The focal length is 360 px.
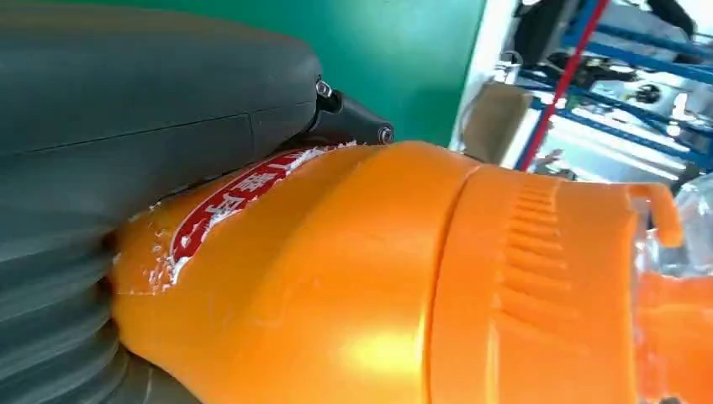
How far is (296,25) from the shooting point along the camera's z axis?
33.9 cm
